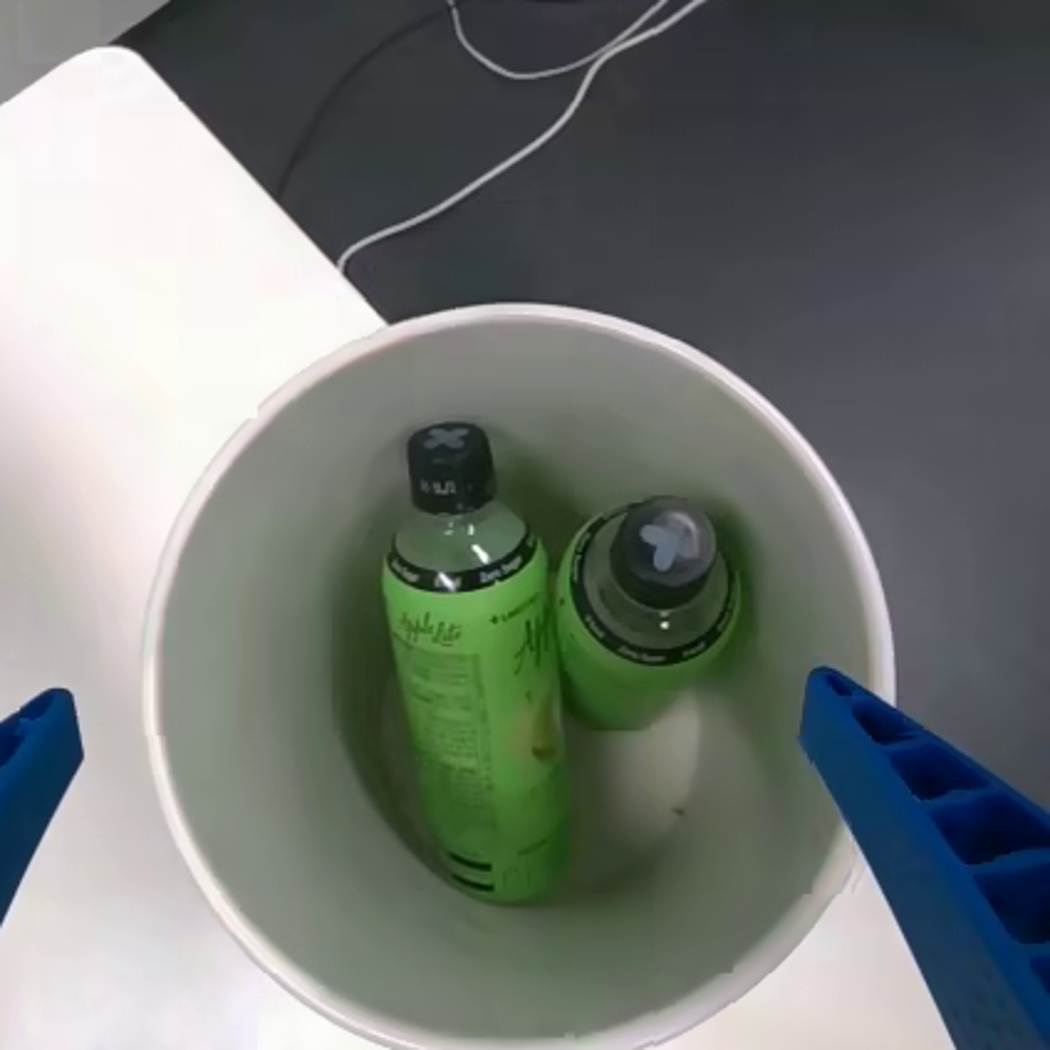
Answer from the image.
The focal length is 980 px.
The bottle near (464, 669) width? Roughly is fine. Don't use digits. Six centimetres.
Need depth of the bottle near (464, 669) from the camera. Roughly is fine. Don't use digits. Thirty-six centimetres.
